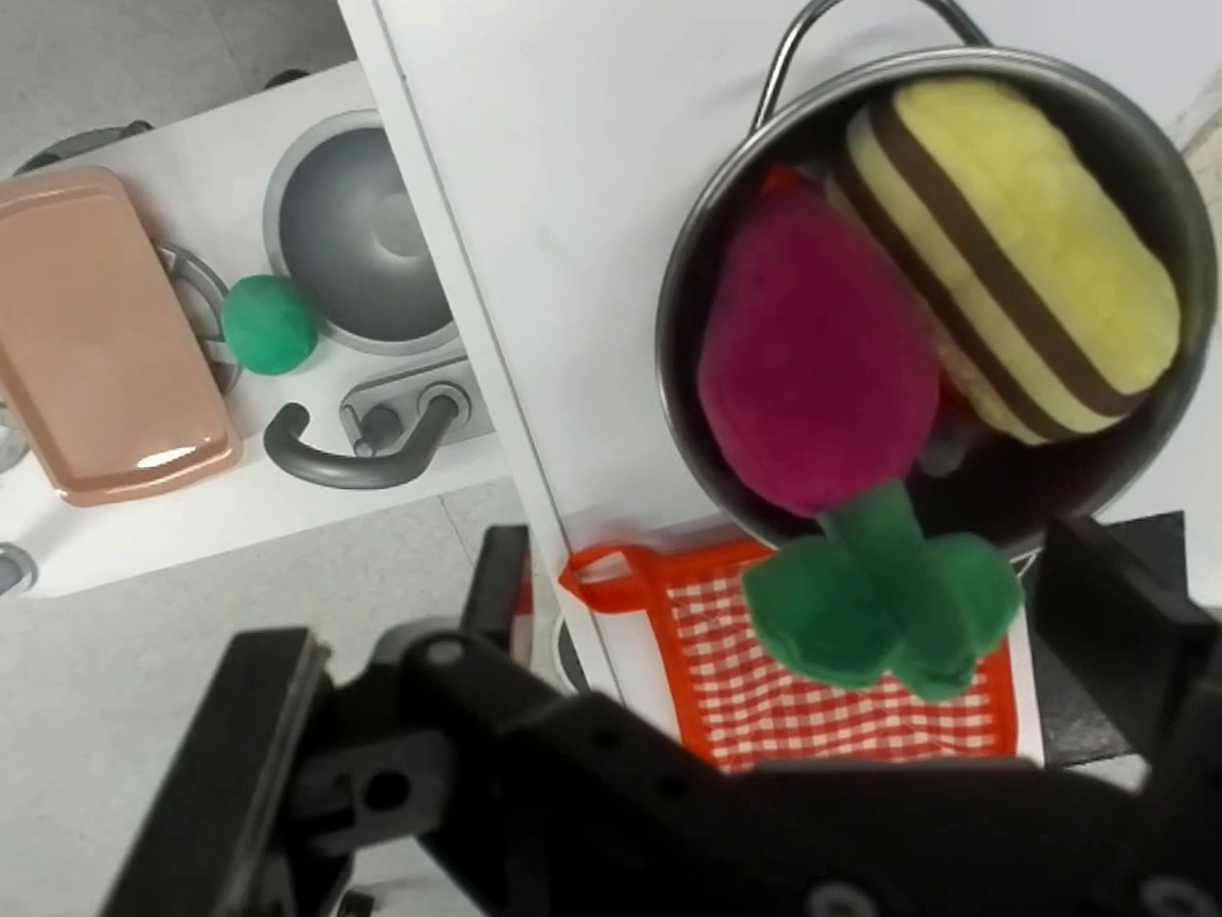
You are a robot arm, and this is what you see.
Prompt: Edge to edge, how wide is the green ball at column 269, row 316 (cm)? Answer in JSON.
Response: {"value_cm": 5.8}

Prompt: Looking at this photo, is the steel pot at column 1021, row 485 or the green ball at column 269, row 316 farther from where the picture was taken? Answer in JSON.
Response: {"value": "green ball"}

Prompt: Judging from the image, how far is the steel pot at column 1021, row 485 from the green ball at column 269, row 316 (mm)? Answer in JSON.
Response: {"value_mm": 518}

